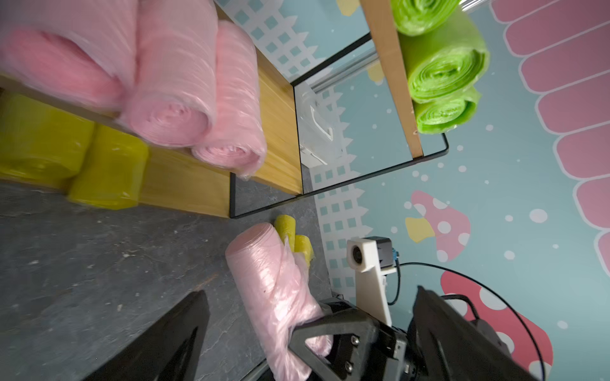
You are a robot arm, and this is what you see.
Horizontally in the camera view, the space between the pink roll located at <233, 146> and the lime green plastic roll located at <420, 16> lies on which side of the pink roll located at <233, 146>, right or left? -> Right
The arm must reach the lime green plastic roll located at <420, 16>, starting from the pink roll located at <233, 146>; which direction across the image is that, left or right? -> Right
